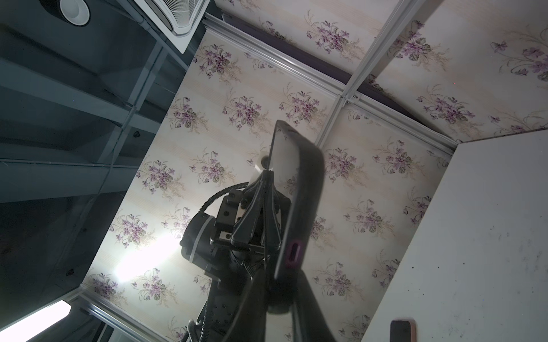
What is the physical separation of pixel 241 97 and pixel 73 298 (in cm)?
87.6

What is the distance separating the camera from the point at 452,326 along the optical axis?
39.0cm

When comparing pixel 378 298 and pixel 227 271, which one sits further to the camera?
pixel 378 298

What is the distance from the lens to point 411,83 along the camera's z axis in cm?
55.7

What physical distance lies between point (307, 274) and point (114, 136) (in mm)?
2650

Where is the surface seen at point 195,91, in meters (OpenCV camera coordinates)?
(-0.308, -0.273, 0.718)

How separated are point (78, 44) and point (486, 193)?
3.076 meters

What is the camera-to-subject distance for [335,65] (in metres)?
0.670

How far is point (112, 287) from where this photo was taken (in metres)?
0.704

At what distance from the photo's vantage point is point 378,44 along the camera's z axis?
1.320ft

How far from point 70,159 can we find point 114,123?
539mm

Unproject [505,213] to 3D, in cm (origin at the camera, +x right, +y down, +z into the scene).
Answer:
(46.8, 8.5, 39.6)

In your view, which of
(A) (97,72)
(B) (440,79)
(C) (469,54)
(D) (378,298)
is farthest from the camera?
(A) (97,72)

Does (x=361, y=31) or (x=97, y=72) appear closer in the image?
(x=361, y=31)

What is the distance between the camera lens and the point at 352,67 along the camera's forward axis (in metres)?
0.636

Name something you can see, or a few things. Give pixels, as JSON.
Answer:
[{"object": "soft phone case", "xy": [308, 183]}]

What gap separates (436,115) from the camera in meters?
0.593

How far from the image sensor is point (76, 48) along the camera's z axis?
6.175 feet
